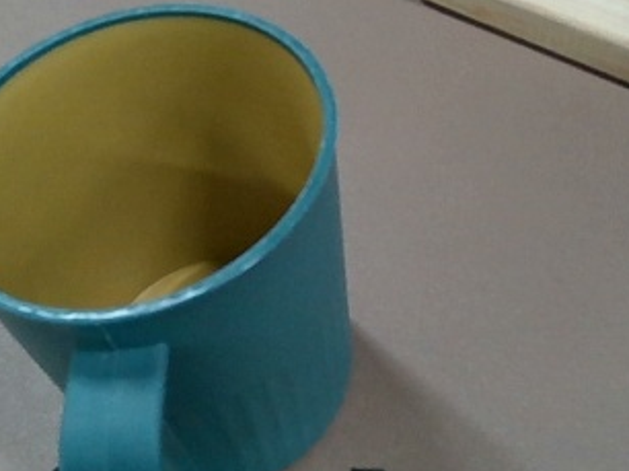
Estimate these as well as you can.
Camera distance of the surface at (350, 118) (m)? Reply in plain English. Looking through the camera, the surface at (350, 118) is about 0.290 metres away.
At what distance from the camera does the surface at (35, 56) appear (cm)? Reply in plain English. In camera coordinates, the surface at (35, 56) has a depth of 17.4 centimetres.
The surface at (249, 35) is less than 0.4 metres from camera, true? Yes.
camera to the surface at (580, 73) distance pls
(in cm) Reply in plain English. Relative to the camera, the surface at (580, 73) sits at a depth of 29.1 centimetres.
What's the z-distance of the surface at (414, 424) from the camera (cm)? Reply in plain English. From the viewpoint of this photo, the surface at (414, 424) is 21.7 centimetres away.
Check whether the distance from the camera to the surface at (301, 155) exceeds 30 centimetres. No.
